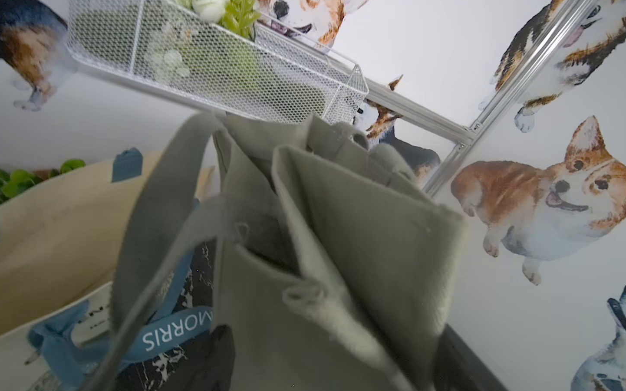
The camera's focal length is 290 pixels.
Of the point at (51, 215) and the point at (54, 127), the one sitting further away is the point at (54, 127).
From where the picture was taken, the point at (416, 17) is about 53 cm away.
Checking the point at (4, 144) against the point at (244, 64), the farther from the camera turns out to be the point at (4, 144).
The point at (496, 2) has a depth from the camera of 55 cm.
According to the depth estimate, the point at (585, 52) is 57 cm from the camera.
